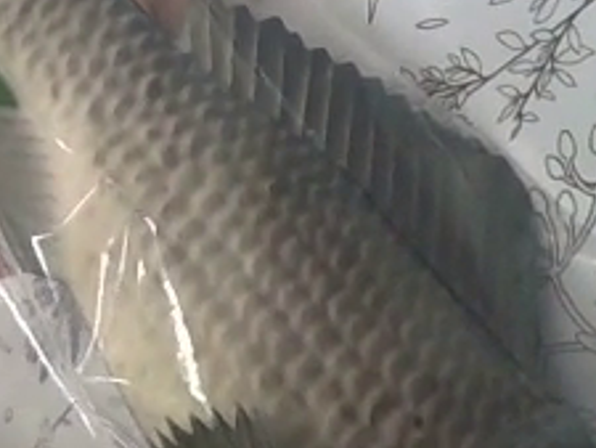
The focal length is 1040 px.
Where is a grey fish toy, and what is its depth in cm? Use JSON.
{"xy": [295, 263], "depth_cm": 14.6}
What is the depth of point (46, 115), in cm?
15.0
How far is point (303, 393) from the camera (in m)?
0.145
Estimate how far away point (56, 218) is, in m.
0.152
